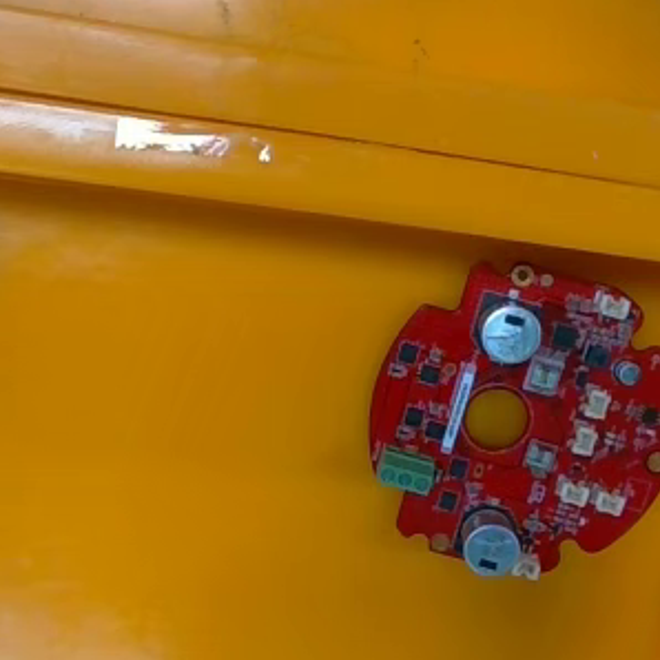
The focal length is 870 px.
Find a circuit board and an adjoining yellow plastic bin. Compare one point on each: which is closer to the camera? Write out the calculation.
Circuit board: pixel (601, 430), depth ≈ 26.0 cm
Adjoining yellow plastic bin: pixel (140, 153), depth ≈ 17.6 cm
Compare the depths: 17.6 < 26.0
Closer: adjoining yellow plastic bin
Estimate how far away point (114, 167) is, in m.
0.177
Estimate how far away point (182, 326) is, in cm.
25.2
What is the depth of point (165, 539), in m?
0.271
